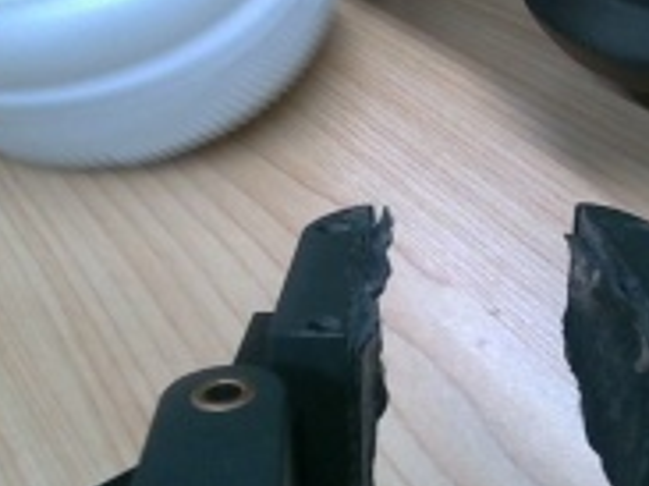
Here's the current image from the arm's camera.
Check whether the distance from the camera to the spot at (363,5) exceeds 10 centimeters. (Y/N) Y.
Report the depth value at the spot at (420,196). [cm] A rough figure will do. 19 centimeters.
What is the true 3D distance from the spot at (250,122) to the spot at (320,285)? [cm] A rough figure will do. 16 centimeters.
Is the spot at (111,473) more distant from the camera than 10 centimeters? (Y/N) Y.
Using depth, how far is the spot at (363,5) from the spot at (111,473)? [cm] A rough figure will do. 16 centimeters.
Which is the more distant of the spot at (320,285) and the spot at (250,122)? The spot at (250,122).
The spot at (168,115) is it farther from camera than the spot at (505,459)? (Y/N) Y.
